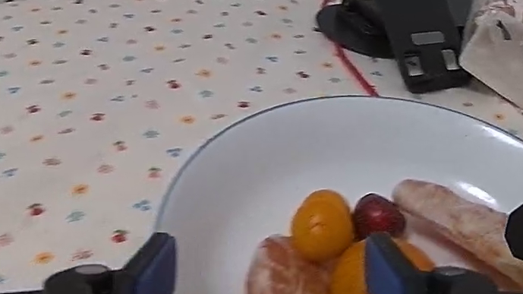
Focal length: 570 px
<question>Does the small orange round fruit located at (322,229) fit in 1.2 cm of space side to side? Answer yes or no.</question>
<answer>No</answer>
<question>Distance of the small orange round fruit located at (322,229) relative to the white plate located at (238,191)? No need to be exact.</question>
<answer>5 cm</answer>
